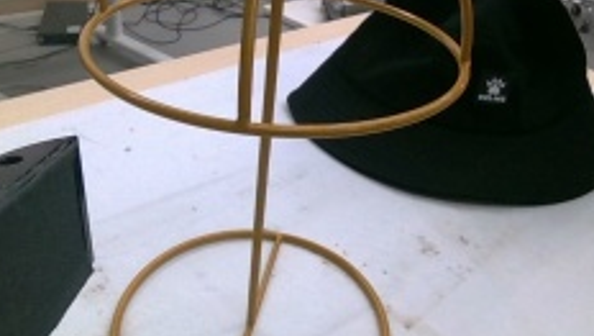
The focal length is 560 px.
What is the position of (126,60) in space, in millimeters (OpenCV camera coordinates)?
(-675, -428, 2179)

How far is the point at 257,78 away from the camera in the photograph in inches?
24.62

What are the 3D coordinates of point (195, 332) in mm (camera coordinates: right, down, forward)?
(-58, 94, 327)

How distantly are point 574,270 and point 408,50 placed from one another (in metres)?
0.228

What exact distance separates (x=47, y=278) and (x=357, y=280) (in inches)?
12.06

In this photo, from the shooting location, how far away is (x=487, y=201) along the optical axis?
0.450m

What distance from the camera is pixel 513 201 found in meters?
0.450

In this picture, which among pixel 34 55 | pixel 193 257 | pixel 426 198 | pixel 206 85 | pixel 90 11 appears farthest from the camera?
pixel 90 11

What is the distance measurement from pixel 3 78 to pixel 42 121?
5.540ft

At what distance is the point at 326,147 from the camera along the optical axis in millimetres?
502

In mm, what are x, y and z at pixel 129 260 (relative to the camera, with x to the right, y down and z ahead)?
(-110, 60, 370)

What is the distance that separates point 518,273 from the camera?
389 millimetres

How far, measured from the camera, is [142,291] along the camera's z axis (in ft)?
1.144

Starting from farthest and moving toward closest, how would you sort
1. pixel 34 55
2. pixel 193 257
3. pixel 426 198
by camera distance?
1. pixel 34 55
2. pixel 426 198
3. pixel 193 257

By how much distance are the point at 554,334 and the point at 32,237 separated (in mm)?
346

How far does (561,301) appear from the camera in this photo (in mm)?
371

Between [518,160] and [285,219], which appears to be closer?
[285,219]

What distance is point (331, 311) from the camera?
13.71 inches

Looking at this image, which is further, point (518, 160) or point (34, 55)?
point (34, 55)

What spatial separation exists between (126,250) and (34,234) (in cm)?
31.7

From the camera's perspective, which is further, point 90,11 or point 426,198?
point 90,11

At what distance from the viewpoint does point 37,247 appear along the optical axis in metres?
0.075

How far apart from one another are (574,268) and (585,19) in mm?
3203
